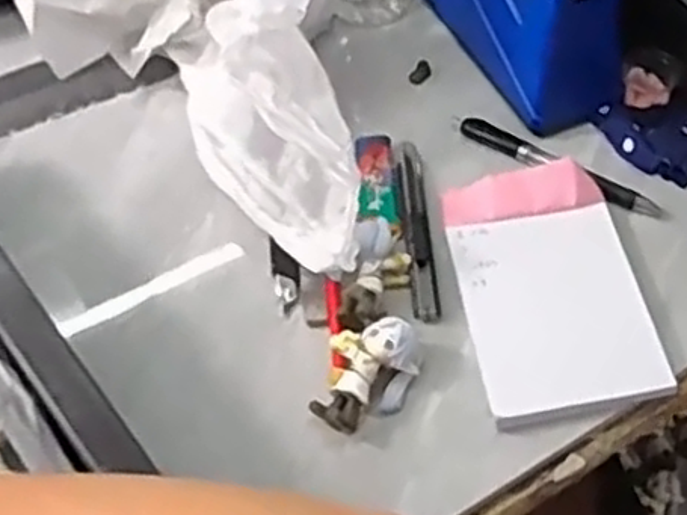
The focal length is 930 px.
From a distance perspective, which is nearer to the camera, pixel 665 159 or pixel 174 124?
pixel 665 159

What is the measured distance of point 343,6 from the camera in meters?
0.654

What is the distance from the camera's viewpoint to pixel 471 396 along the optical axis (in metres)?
0.465

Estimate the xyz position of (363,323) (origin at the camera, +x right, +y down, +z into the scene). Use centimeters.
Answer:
(1.2, 3.4, 48.7)

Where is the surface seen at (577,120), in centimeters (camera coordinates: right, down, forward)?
(14.7, -8.6, 57.1)

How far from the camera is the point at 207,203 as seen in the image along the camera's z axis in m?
0.572

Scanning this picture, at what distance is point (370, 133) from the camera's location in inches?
22.70

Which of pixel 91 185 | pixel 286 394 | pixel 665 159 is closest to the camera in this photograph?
pixel 286 394

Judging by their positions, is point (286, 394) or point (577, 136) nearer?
point (286, 394)

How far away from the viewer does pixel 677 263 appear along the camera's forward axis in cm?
50.5

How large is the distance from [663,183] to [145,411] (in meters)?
0.315

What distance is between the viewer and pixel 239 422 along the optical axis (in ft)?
1.575

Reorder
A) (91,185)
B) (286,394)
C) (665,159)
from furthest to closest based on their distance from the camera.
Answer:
(91,185) → (665,159) → (286,394)

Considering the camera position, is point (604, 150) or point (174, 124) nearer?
point (604, 150)

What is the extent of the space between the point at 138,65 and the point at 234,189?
13.6cm

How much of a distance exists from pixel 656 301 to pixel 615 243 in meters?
0.041

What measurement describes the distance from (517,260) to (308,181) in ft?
0.406

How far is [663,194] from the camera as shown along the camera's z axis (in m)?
0.535

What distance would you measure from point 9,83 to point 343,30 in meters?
0.212

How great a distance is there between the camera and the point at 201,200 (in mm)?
574

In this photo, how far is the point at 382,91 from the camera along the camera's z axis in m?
0.611

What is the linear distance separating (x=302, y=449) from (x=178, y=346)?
0.087 metres

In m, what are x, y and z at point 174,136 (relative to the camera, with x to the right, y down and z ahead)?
(-0.099, -0.074, 0.616)
